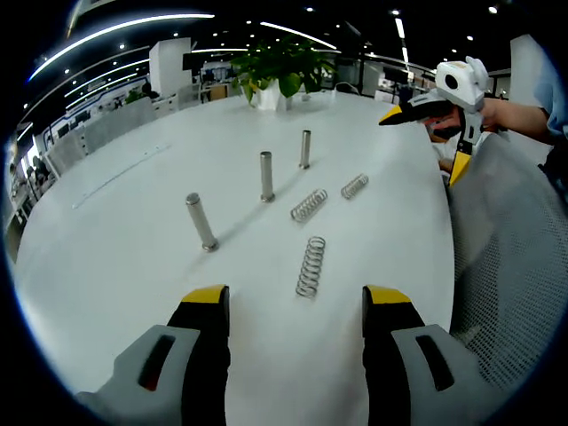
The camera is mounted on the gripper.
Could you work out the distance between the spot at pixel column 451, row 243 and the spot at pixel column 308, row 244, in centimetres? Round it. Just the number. 18
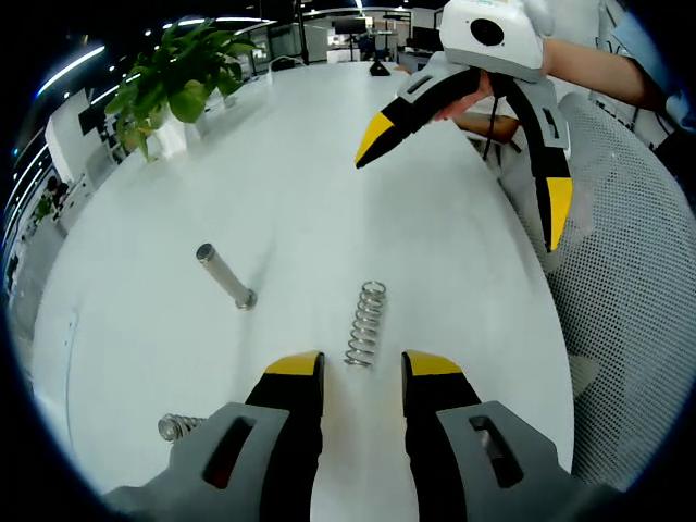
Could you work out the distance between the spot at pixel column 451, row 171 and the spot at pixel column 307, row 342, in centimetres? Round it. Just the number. 23
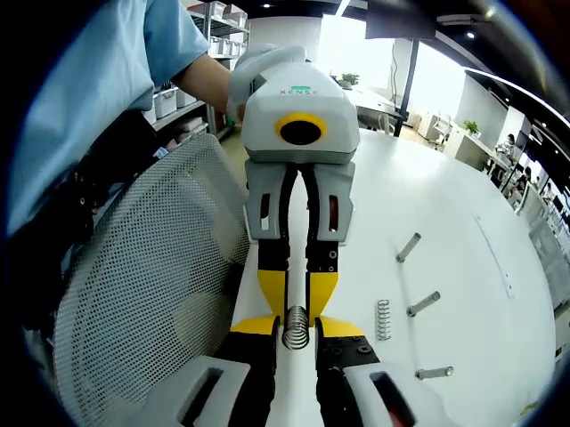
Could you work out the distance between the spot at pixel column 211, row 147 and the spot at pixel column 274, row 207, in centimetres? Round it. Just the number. 18
